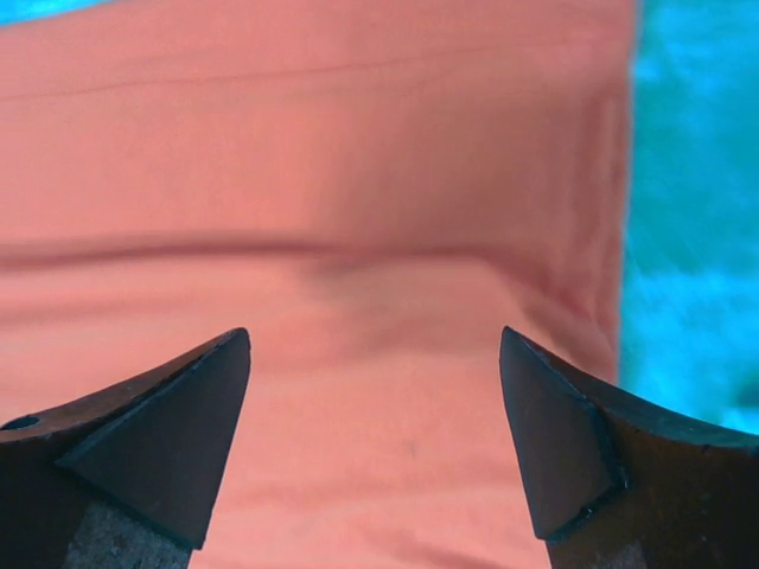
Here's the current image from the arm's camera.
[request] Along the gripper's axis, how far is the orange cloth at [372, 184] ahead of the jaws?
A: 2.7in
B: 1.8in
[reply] B: 1.8in
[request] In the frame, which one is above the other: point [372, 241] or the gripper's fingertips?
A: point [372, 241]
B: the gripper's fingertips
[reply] A: point [372, 241]
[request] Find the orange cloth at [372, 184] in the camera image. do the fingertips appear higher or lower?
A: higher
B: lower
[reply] B: lower
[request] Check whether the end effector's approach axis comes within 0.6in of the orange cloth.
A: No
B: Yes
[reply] A: No
